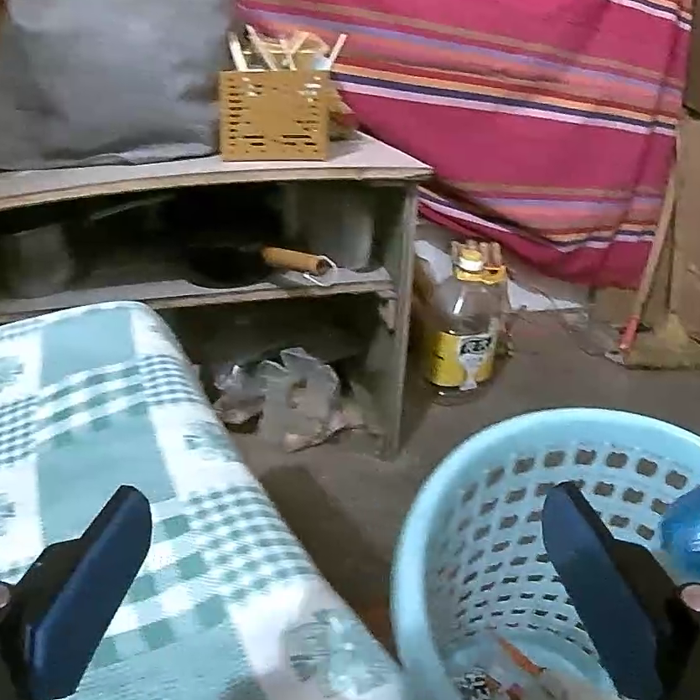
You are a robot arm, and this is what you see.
Query: Would a gripper entering from the left border of the photo reach the oil bottle located at 467,307 sooner than one entering from the right border?
Result: no
Query: On which side should I place a label so it sits over the oil bottle located at 467,307, right or left?
Result: right
